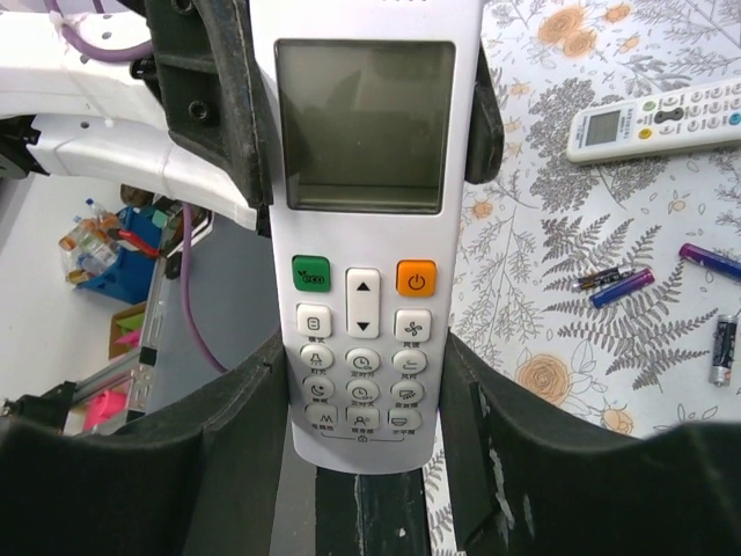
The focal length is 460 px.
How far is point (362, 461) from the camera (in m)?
0.147
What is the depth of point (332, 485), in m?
0.425
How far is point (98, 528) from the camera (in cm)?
4.7
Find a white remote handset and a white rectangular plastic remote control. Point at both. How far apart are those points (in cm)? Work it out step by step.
White remote handset: at (368, 80), depth ≈ 9.2 cm
White rectangular plastic remote control: at (692, 118), depth ≈ 31.7 cm
Difference across the image ≈ 24.0 cm
Depth difference = 31.7 - 9.2 = 22.5 cm
Distance = √(difference across the image² + depth difference²) = √(24.0² + 22.5²) = 32.9 cm
